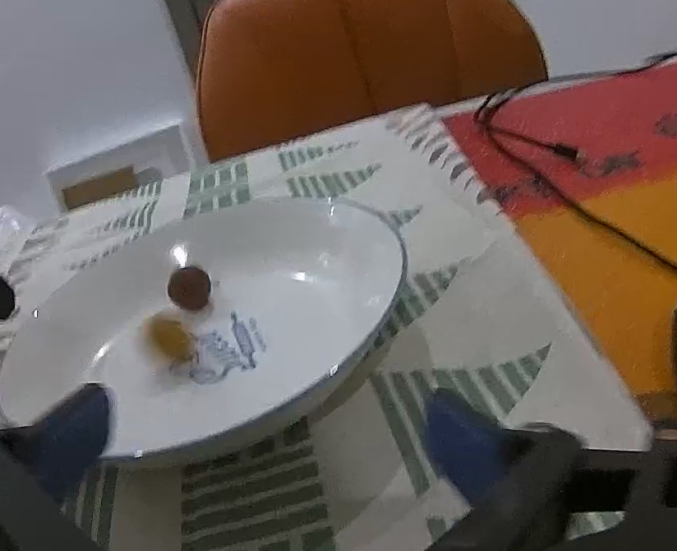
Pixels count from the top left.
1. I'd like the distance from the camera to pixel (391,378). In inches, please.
~10.2 in
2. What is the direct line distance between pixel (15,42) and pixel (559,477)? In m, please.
~1.897 m
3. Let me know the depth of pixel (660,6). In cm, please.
~86.2 cm
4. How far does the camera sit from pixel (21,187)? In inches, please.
~68.7 in
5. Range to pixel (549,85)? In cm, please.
~56.1 cm
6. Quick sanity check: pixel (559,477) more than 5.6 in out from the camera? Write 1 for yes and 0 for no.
0
